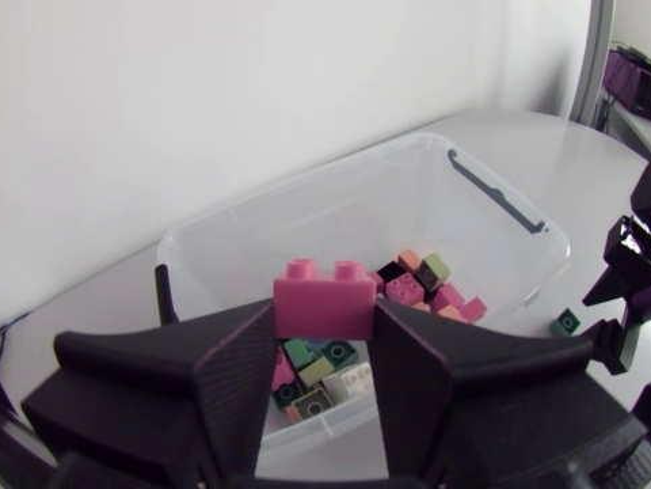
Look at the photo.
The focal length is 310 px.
deeper of the spot at pixel 91,237 and the pink duplo brick near 324,295 - The spot at pixel 91,237.
deeper of the spot at pixel 229,317 and the container near 506,205 - The container near 506,205.
deeper of the spot at pixel 381,198 and the spot at pixel 181,404 - The spot at pixel 381,198.
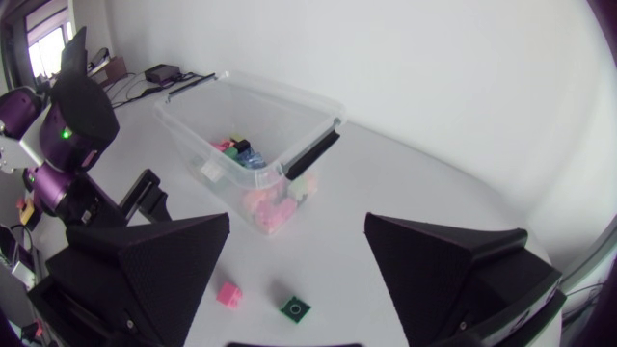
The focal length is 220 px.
deeper of the spot at pixel 334,52 and the spot at pixel 393,270 - The spot at pixel 334,52.
deeper of the spot at pixel 378,331 and the spot at pixel 210,80 - The spot at pixel 210,80.
deeper of the spot at pixel 482,182 and the spot at pixel 330,240 - The spot at pixel 482,182.
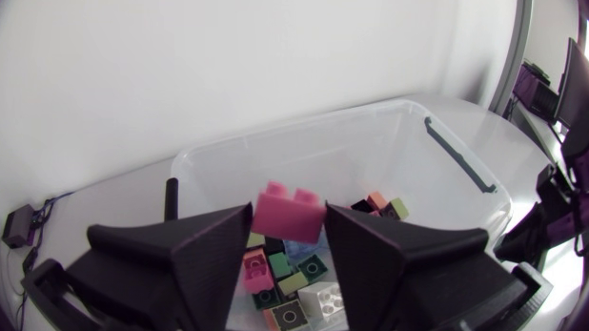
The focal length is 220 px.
deeper of the spot at pixel 128,91 and the container near 449,153 - The spot at pixel 128,91.
deeper of the pink brick near 289,208 and the spot at pixel 383,132 - The spot at pixel 383,132.
deeper of the spot at pixel 147,273 and the spot at pixel 465,80 - The spot at pixel 465,80.
